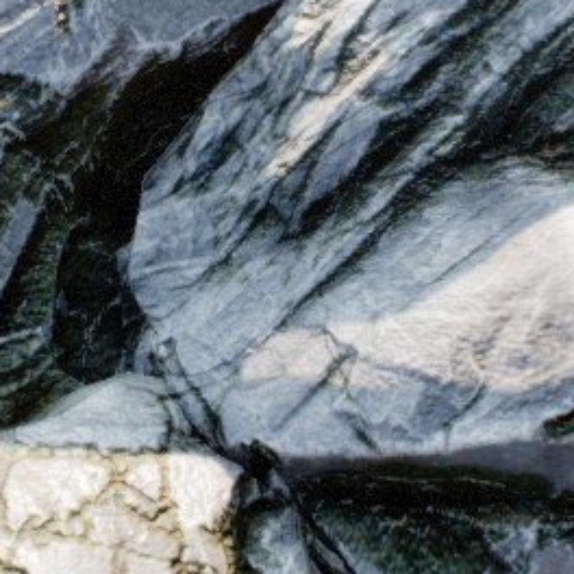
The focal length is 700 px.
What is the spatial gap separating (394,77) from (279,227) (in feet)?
5.17

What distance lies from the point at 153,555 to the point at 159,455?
0.84m

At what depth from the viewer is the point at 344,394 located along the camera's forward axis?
4.66m

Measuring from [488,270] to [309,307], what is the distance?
131 centimetres

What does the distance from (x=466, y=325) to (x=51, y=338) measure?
377 centimetres

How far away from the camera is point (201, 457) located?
4.96 meters

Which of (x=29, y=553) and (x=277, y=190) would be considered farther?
(x=277, y=190)

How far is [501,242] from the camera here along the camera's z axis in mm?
4945

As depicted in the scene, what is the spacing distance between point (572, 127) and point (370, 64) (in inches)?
67.8

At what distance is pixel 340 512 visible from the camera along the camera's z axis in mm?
4750

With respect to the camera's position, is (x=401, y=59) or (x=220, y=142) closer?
(x=401, y=59)

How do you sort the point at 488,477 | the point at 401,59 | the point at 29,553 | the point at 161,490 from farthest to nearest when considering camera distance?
the point at 401,59 → the point at 161,490 → the point at 488,477 → the point at 29,553

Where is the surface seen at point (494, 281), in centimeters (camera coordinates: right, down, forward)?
(130, -6, 467)

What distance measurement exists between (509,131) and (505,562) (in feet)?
10.3

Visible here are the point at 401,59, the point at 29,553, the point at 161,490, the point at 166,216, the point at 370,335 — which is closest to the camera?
the point at 29,553

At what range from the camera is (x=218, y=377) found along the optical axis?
17.6 feet

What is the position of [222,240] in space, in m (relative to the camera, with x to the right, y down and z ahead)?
(-0.61, -0.45, 6.31)

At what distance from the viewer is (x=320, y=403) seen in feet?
15.5

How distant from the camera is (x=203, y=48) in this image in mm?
6892

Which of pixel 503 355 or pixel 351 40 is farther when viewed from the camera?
pixel 351 40

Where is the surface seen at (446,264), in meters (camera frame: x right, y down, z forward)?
(1.08, -0.18, 5.01)

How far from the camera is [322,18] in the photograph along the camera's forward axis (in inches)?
269

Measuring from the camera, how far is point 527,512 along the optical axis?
13.8 ft
